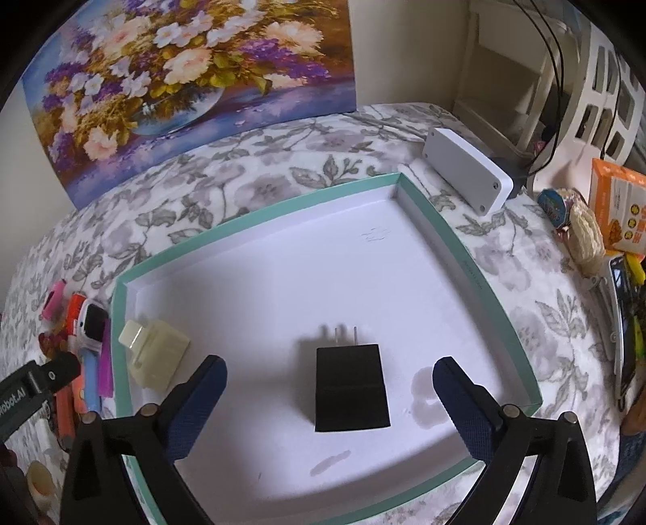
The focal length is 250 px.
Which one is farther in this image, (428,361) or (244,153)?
(244,153)

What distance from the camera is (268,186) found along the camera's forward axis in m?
0.25

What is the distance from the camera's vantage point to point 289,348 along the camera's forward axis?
16.9 centimetres

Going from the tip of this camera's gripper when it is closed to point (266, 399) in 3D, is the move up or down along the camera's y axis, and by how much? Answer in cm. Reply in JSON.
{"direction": "down", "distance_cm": 4.2}

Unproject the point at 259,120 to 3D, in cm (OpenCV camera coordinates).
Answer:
(-10.5, -25.1, 31.1)

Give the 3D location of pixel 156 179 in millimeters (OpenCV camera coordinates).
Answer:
(-261, -161, 287)

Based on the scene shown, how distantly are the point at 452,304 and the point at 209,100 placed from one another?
0.41m

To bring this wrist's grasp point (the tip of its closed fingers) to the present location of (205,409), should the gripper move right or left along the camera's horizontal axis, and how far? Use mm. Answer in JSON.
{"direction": "left", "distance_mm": 50}

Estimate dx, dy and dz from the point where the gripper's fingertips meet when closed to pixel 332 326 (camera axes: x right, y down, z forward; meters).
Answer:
(0.003, -0.006, 0.045)

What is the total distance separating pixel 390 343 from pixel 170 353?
16.3 cm

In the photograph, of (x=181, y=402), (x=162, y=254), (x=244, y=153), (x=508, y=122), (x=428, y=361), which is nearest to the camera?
(x=181, y=402)

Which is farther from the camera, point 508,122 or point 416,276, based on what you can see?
point 508,122

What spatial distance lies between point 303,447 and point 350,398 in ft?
0.18

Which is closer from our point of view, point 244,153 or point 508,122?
point 244,153

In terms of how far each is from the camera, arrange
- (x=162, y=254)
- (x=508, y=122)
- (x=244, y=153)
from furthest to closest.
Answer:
1. (x=508, y=122)
2. (x=244, y=153)
3. (x=162, y=254)

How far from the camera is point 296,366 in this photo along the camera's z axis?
16.3cm

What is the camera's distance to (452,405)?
0.08 meters

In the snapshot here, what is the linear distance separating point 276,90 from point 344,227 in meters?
0.26

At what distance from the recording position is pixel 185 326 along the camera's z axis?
7.04 inches

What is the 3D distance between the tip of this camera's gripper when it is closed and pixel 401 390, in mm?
64

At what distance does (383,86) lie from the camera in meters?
0.34

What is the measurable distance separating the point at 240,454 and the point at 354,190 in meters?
0.23

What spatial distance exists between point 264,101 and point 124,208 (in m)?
0.26

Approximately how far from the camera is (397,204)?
0.23m

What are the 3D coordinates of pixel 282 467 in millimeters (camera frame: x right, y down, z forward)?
(-30, 122, 130)

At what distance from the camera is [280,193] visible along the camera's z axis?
0.24 m

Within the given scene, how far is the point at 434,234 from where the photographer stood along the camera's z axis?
0.20 meters
